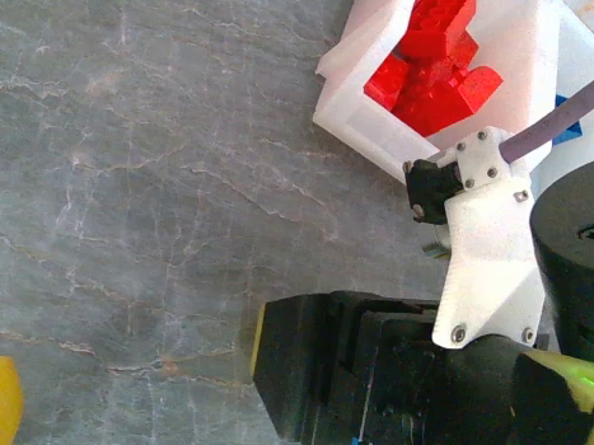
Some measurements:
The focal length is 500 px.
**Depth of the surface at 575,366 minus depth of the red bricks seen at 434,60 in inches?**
-10.0 inches

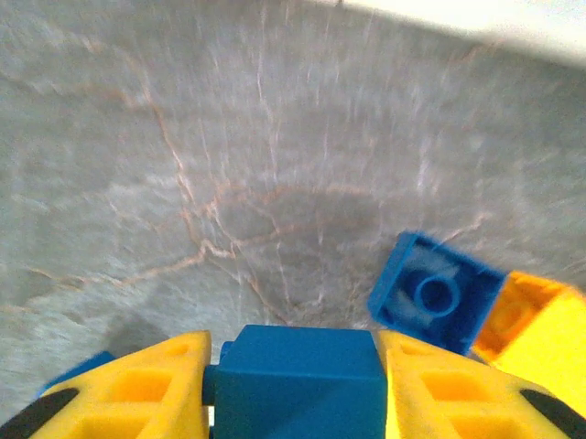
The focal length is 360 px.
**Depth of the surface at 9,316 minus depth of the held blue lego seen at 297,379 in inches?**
2.9 inches

